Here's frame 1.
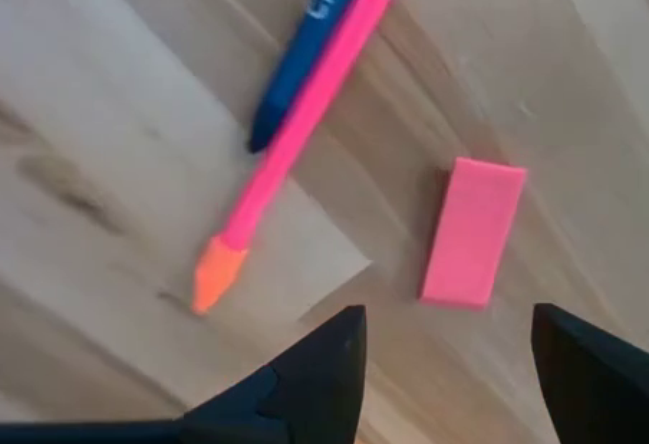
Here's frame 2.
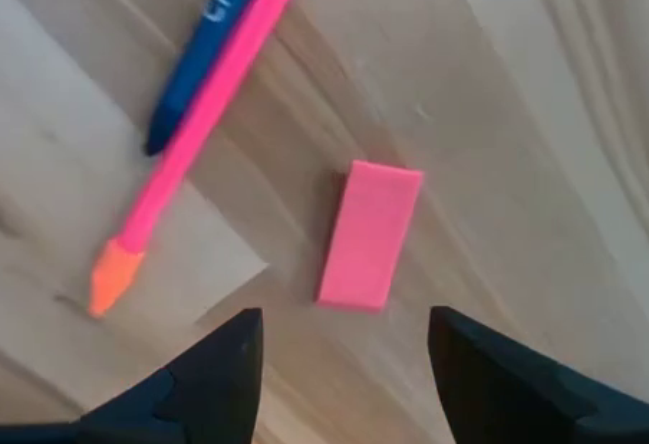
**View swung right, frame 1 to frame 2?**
yes

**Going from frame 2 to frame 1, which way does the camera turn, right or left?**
left

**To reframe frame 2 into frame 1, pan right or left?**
left

